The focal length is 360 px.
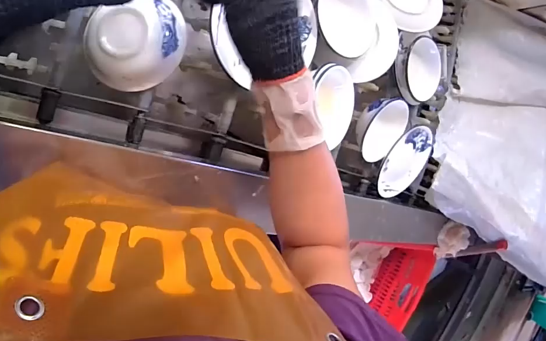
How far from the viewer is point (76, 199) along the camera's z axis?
228 millimetres

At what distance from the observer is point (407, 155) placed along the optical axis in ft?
2.115

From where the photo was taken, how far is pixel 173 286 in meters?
0.192

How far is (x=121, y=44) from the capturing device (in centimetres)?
30.4

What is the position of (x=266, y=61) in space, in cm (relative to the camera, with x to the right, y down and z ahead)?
(-0.3, -8.3, 26.7)

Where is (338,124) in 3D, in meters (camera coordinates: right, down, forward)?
(0.093, -0.064, 0.499)

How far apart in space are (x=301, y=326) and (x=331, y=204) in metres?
0.162

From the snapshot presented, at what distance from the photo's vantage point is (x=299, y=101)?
11.49 inches

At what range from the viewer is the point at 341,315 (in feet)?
0.874

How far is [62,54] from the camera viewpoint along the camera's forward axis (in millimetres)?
289

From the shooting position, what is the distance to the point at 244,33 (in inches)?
9.97

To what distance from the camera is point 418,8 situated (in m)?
0.551

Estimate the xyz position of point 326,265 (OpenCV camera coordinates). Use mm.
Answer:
(54, 90, 337)
